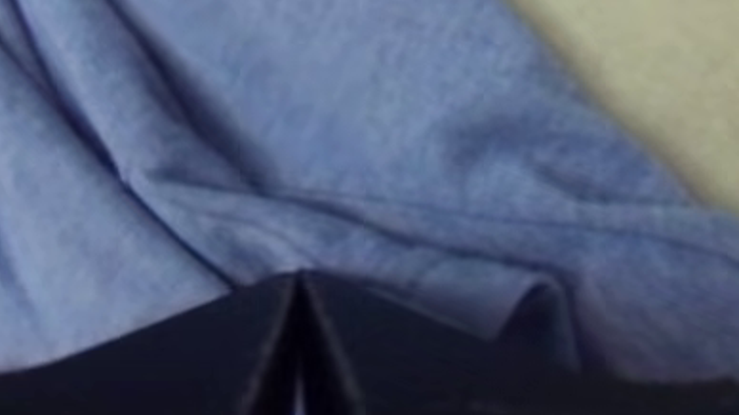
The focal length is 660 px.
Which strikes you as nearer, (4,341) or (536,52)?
(536,52)

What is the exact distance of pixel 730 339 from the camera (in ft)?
0.302

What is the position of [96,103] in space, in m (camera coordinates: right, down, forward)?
(-0.058, -0.021, 0.131)

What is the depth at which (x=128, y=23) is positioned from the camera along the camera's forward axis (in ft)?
0.455

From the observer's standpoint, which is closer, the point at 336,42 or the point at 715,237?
the point at 715,237

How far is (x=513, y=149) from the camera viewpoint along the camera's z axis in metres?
0.109

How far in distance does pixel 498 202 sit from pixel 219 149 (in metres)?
0.057

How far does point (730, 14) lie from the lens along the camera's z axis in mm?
110

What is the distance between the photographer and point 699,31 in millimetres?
113

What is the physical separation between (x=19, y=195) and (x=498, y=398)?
0.123m

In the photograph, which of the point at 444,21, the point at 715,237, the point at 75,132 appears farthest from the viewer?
the point at 75,132

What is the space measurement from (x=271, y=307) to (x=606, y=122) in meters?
0.064

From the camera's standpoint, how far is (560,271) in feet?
0.341

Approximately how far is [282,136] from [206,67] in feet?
0.077

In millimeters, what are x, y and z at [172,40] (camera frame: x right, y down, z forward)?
(-43, -36, 134)

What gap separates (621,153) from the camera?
104 mm

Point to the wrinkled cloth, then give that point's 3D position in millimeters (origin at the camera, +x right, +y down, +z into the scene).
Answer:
(212, 4), at (-33, -42, 130)

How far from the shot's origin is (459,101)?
11.1 centimetres
